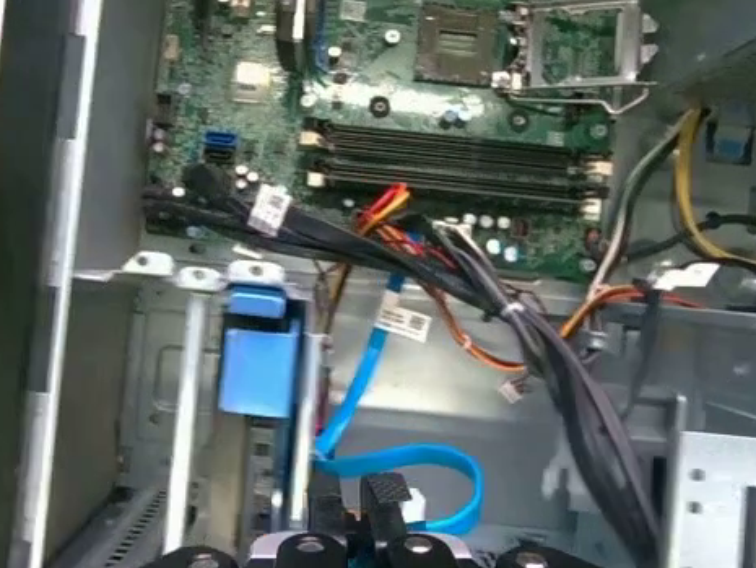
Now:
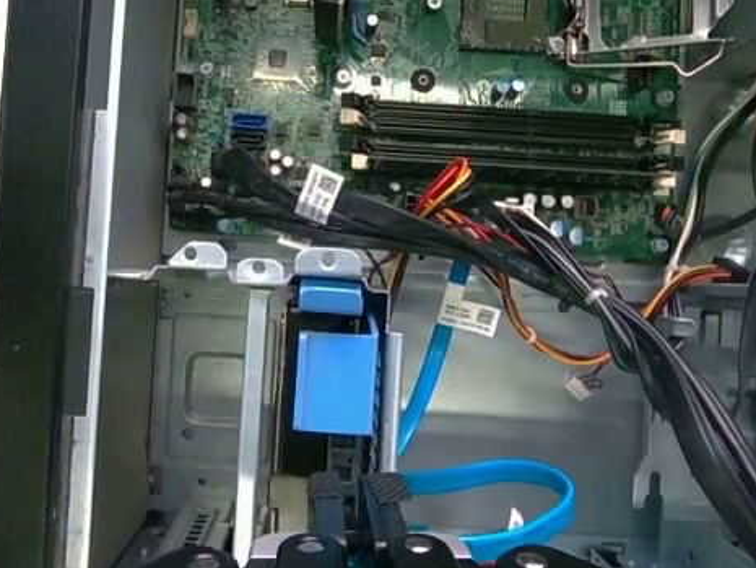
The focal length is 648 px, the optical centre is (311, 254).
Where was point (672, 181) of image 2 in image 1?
[596, 208]
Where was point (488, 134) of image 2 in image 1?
[435, 158]
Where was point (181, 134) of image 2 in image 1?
[157, 148]
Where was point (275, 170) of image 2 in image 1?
[241, 184]
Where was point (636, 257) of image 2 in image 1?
[566, 275]
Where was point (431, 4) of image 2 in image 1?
[389, 38]
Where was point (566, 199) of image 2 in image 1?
[503, 220]
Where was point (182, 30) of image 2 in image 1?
[164, 53]
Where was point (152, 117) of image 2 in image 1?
[131, 133]
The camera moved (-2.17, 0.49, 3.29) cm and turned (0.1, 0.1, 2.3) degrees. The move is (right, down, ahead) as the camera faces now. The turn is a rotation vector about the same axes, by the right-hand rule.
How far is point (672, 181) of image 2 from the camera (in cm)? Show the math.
Same point in image 1: (596, 208)
Lens distortion: small
Corrected for the turn = (596, 208) rotated by (-0.1, -0.1, -2.3) degrees = (593, 198)
Disparity in x = 593 − 672 = -79 px
Pixels from centre = 593 − 311 = 282 px
Depth = (focal length × move right − pixels from centre × move ahead) ÷ disparity = (648 × (-2.17) − 282 × 3.29) ÷ (-79) = (-1406.16 − 927.78) ÷ (-79) = -2333.94 ÷ (-79) = 29.5 cm
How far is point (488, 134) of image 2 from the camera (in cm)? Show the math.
Same point in image 1: (435, 158)
Lens distortion: small
Corrected for the turn = (435, 158) rotated by (-0.1, -0.1, -2.3) degrees = (430, 154)
Disparity in x = 430 − 488 = -58 px
Pixels from centre = 430 − 311 = 119 px
Depth = (focal length × move right − pixels from centre × move ahead) ÷ disparity = (648 × (-2.17) − 119 × 3.29) ÷ (-58) = (-1406.16 − 391.51) ÷ (-58) = -1797.67 ÷ (-58) = 31.0 cm
